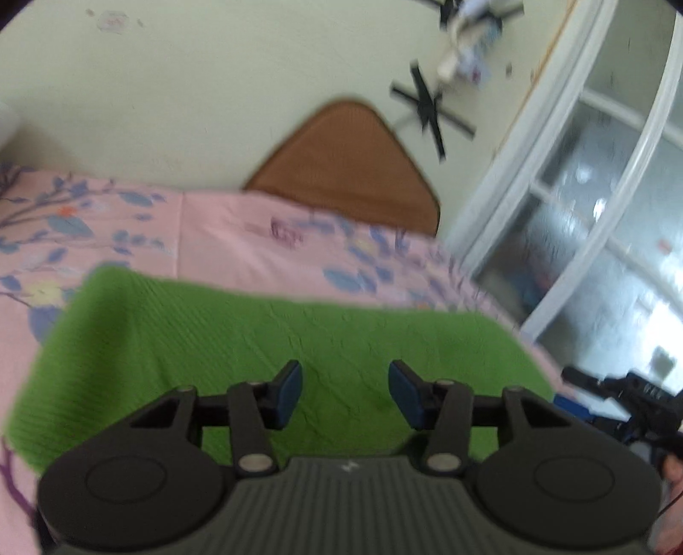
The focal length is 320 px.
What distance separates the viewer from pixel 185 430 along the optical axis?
0.230 feet

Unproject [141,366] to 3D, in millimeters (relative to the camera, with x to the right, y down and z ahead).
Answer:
(-96, 33, 122)

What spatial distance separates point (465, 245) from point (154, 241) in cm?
63.9

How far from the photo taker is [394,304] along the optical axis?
1.166 ft

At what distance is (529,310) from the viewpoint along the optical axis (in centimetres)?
60.3

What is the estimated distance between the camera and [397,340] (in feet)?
0.766

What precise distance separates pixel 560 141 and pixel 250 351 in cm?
73.7

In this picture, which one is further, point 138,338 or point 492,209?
point 492,209

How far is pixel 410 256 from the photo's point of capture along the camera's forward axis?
50.6 cm

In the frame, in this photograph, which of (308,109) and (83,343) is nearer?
(83,343)

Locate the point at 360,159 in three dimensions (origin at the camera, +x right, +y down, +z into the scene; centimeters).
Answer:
(1.7, -20.9, 46.7)

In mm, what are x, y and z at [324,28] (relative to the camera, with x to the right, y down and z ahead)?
(-34, -350, 314)

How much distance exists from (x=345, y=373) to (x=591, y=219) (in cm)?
60.9

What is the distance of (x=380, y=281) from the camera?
14.71 inches

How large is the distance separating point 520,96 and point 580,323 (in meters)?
0.496

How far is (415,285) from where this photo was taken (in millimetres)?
411

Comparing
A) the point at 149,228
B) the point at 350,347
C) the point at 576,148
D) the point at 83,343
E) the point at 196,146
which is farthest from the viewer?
the point at 576,148

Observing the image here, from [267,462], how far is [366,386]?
0.136 m

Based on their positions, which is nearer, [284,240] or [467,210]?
[284,240]

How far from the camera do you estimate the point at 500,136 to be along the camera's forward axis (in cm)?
58.5

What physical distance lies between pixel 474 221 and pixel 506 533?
70.9cm

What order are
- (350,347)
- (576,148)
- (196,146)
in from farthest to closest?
1. (576,148)
2. (196,146)
3. (350,347)

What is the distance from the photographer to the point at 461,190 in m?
0.640
